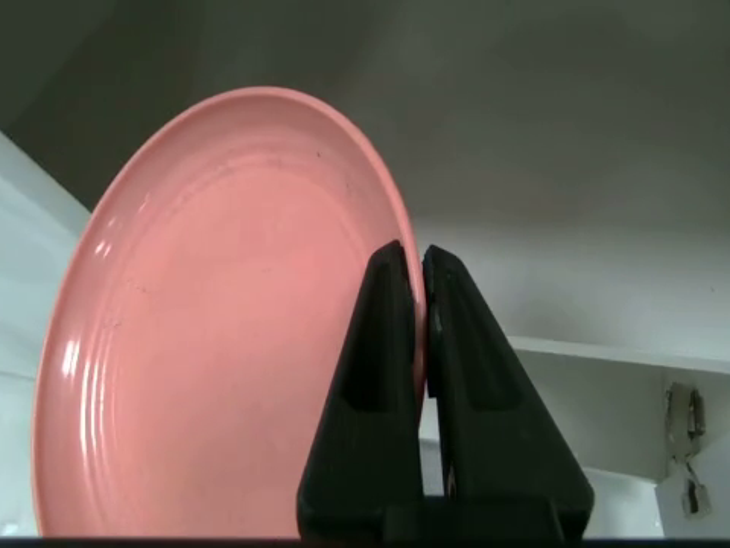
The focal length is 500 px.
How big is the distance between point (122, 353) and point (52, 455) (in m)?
0.042

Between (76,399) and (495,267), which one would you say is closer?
(76,399)

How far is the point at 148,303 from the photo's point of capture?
0.189 meters

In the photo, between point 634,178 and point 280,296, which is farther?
point 634,178

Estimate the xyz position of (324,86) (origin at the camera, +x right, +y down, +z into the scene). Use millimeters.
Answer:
(-35, -169, 450)

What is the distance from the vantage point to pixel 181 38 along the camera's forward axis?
0.565 m

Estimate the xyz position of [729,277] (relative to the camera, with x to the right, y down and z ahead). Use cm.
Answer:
(19.9, 0.2, 26.3)

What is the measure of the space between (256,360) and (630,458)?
460 millimetres

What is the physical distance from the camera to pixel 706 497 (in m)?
0.352

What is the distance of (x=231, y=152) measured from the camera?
17.0cm

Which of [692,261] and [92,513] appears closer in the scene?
[92,513]

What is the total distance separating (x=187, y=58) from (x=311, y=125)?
1.554ft

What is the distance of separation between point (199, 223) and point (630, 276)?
23.6 cm

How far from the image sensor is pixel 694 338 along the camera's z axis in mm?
254

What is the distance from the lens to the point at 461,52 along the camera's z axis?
42.9cm

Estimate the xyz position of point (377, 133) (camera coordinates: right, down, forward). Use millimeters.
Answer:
(11, -113, 402)

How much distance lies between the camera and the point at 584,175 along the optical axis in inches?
12.79

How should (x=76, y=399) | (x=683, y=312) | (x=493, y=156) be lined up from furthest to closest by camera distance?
(x=493, y=156) > (x=683, y=312) > (x=76, y=399)

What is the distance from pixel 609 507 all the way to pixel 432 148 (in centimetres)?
46.2

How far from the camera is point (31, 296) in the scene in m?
0.389

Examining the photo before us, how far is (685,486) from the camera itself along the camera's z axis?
0.389 m

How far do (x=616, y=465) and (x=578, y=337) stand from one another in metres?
0.287

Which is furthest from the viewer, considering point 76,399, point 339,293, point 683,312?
point 683,312
